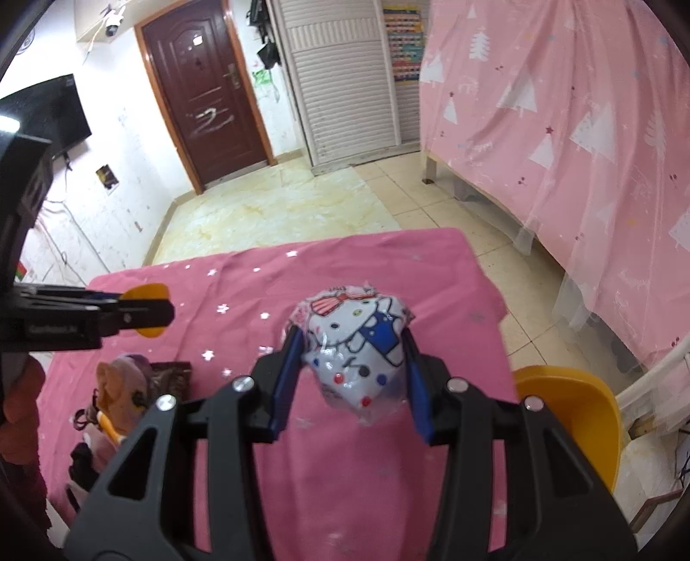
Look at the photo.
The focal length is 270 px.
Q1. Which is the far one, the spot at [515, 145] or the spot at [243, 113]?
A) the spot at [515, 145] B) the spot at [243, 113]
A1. B

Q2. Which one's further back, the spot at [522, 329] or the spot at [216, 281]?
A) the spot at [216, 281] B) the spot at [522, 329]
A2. B

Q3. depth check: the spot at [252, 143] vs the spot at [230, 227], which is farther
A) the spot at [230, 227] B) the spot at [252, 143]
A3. B

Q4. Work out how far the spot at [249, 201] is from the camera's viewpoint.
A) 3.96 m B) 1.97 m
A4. B

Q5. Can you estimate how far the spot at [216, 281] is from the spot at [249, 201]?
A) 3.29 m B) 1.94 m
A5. B

